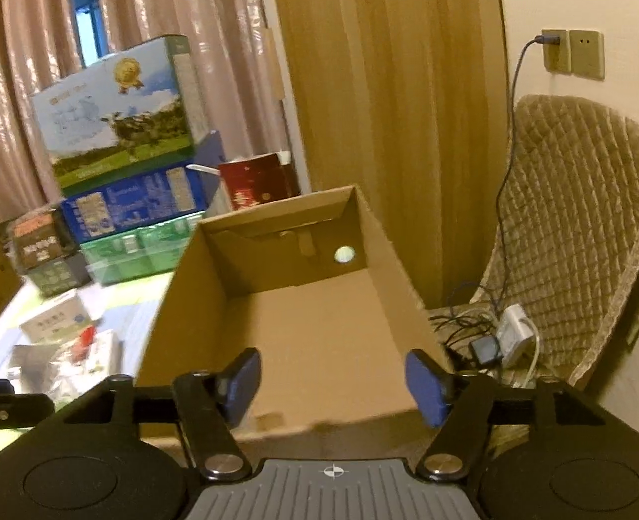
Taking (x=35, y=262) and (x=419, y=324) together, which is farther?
(x=35, y=262)

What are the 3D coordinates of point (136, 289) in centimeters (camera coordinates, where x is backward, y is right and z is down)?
(-61.5, -32.8, 5.1)

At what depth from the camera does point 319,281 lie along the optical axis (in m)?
0.529

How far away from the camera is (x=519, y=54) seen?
0.661 metres

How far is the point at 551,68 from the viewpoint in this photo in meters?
0.570

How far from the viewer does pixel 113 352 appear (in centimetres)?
45.0

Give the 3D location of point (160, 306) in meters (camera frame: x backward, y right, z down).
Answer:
(-0.315, -0.144, 0.042)

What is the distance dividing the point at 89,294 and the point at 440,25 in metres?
0.907

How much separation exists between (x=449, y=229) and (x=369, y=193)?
0.799 feet

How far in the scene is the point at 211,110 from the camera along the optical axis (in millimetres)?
1447

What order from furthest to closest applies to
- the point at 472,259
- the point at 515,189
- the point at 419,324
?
the point at 472,259
the point at 515,189
the point at 419,324

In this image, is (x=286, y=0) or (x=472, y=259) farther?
(x=472, y=259)

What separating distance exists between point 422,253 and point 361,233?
1.595 ft

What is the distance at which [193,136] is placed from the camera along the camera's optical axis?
1.780 feet

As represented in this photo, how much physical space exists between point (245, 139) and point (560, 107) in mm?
1269

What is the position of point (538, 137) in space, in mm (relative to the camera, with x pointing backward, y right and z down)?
(-616, 428, -243)

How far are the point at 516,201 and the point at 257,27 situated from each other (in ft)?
3.873

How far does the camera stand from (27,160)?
1.327m

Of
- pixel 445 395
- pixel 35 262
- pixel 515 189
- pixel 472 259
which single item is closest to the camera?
pixel 445 395

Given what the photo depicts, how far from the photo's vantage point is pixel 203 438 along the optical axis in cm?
6.4

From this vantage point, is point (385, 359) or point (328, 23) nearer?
point (385, 359)

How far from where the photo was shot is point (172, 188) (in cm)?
57.0

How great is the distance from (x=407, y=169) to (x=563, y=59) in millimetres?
431
